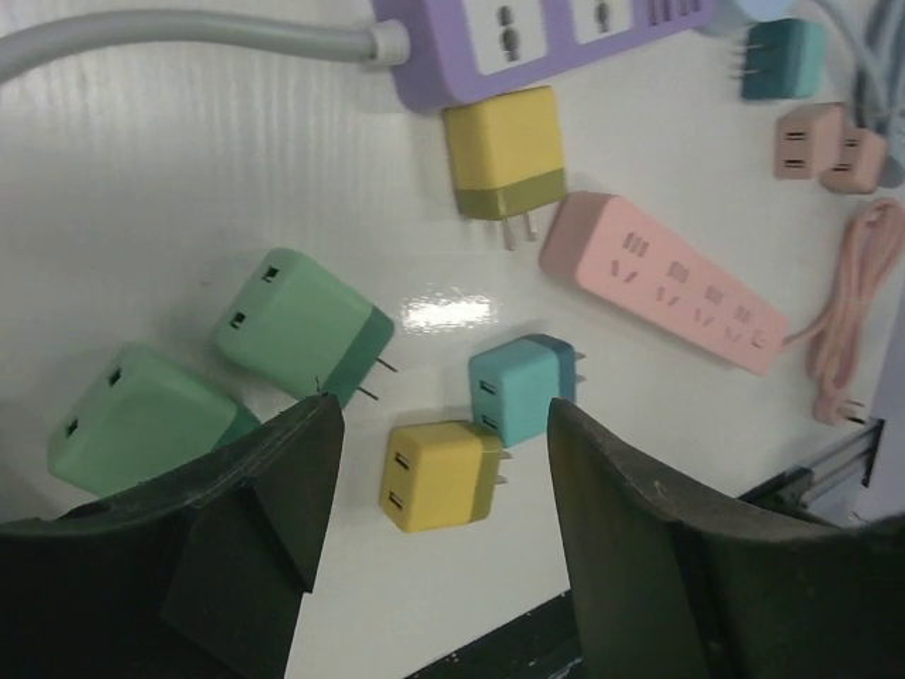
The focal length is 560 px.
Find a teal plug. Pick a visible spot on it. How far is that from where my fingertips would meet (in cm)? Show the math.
Where the fingertips would meet: at (441, 405), depth ≈ 15.0 cm
Teal plug: at (297, 326), depth ≈ 17.5 cm
Ahead = object depth - fingertip depth = 17.5 - 15.0 = 2.5 cm
Right of the fingertips ≈ -4.6 cm
Down from the fingertips ≈ -2.2 cm
Distance = √(ahead² + right² + down²) = √(2.5² + (-4.6)² + (-2.2)²) = 5.7 cm
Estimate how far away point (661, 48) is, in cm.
28.0
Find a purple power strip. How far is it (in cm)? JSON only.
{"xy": [478, 50], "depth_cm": 18.4}
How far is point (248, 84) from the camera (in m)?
0.172
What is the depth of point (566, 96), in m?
0.250
